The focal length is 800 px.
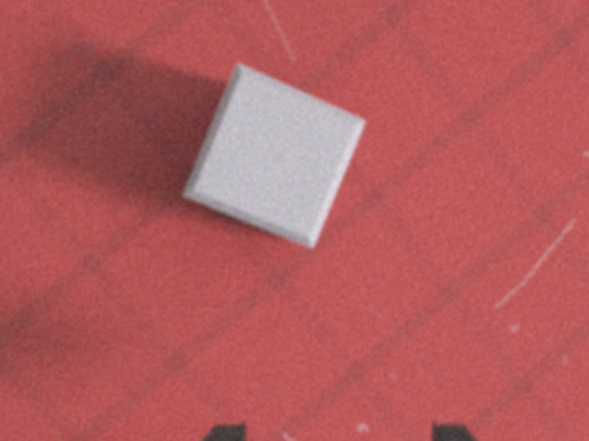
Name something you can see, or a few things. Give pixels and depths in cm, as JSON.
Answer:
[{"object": "block", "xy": [274, 156], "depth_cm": 13.1}]

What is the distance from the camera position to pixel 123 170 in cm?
15.1

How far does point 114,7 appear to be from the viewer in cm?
15.0

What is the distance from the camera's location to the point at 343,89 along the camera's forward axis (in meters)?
0.155

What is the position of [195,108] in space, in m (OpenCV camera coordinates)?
(-0.018, -0.021, 0.152)

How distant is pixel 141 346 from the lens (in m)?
0.152

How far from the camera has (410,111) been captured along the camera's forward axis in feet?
0.515

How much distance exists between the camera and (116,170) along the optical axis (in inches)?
5.94

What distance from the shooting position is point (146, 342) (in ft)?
0.499

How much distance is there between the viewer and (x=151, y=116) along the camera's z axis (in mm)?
151

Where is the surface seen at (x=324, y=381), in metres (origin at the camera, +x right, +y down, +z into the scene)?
(0.006, 0.032, 0.156)
